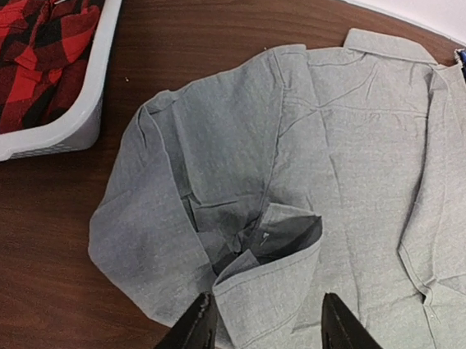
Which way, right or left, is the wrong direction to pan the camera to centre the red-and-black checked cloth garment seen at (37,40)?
right
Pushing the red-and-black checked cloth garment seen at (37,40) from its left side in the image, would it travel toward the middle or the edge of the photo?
the middle
